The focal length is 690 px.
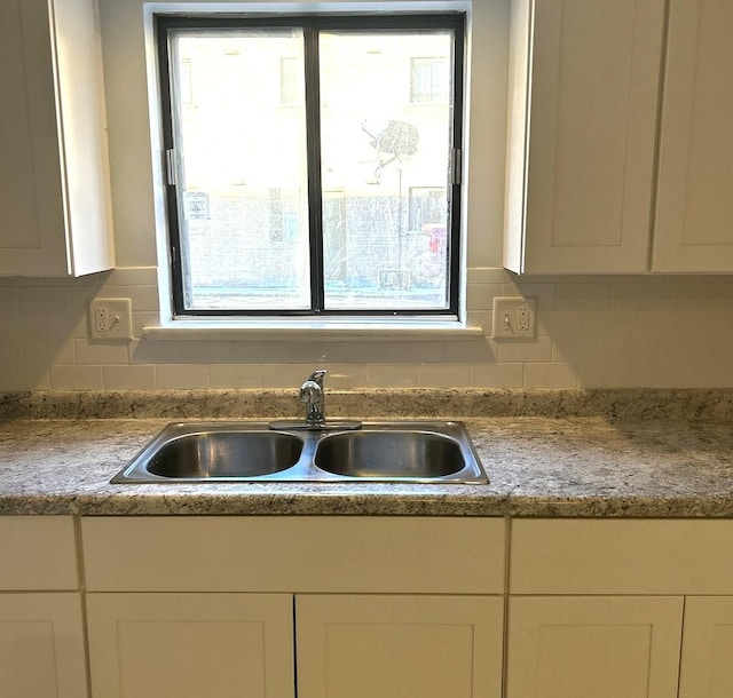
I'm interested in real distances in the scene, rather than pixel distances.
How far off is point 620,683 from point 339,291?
48.7 inches

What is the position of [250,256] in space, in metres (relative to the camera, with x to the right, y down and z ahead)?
(-0.35, -0.27, 2.05)

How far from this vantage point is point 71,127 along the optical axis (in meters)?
1.66

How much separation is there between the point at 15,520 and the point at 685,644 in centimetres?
142

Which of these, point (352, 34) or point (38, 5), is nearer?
point (38, 5)

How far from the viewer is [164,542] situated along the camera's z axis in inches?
56.2

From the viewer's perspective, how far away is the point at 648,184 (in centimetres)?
159

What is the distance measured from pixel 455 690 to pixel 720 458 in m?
0.81

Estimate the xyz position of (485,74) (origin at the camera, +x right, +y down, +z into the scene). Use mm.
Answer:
(316, -731, 1836)

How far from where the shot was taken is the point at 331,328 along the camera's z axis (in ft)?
6.36

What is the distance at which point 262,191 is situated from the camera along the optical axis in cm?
201

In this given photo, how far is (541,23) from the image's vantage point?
1539 mm

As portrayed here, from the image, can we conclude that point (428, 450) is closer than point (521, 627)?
No

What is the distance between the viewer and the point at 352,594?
4.73 feet

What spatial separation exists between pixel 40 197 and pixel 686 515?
5.20 ft

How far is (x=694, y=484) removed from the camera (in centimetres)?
145

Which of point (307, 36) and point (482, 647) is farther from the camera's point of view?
point (307, 36)

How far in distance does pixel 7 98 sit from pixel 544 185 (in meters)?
1.25

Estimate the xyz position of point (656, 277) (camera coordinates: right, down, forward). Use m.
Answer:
(0.81, -0.20, 1.92)

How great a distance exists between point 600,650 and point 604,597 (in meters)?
0.12

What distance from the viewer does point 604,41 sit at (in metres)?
1.54
